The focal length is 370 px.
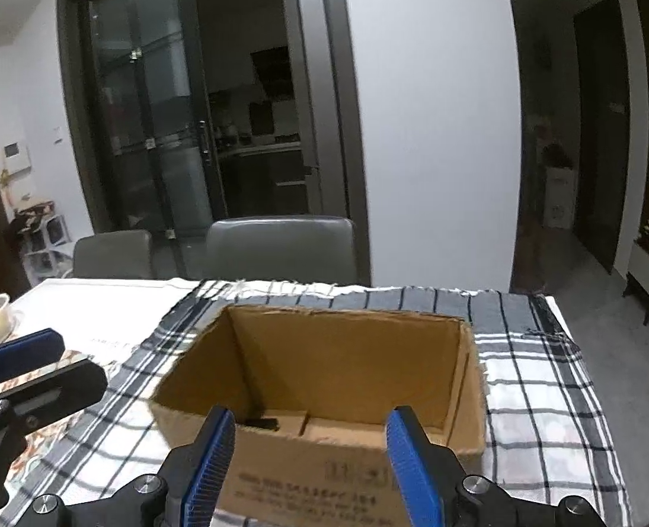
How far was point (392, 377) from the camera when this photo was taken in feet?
1.118

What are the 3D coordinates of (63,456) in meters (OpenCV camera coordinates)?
(-0.346, 0.242, 0.341)

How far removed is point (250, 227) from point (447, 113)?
0.855 m

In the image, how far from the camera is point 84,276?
0.945 meters

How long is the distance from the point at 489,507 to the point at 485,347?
1.557 feet

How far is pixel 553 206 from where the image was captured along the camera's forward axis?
9.543ft

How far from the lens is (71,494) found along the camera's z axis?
0.940ft

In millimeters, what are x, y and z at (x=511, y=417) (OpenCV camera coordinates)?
(221, 172, 359)

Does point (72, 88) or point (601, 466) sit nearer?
point (601, 466)

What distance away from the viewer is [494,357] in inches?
18.26

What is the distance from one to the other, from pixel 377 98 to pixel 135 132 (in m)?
1.245

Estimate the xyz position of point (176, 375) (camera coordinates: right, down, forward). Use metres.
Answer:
(-0.120, 0.088, 0.268)

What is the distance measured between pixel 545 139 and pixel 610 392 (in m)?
2.575

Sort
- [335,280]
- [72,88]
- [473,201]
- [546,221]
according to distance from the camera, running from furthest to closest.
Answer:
[546,221] → [72,88] → [473,201] → [335,280]

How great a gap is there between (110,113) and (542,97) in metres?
3.447

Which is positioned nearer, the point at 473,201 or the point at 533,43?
the point at 473,201

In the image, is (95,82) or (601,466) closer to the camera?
(601,466)

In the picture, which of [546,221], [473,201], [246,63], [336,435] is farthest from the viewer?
[246,63]

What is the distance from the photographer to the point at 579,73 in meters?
2.370

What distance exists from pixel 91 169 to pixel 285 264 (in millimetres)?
1684

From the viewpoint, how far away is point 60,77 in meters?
1.466

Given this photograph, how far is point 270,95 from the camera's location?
347.8 centimetres

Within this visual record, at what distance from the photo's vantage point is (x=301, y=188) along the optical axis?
350.5 centimetres
